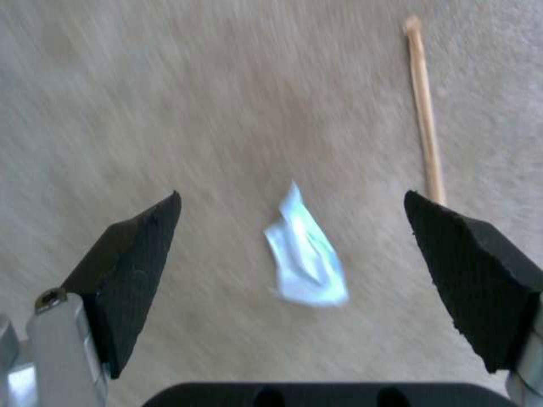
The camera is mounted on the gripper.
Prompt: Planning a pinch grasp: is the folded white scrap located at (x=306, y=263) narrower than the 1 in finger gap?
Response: No

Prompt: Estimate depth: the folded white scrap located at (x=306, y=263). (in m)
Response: 0.316 m

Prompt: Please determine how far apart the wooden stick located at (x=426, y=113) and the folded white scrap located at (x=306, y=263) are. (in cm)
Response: 20.1 cm

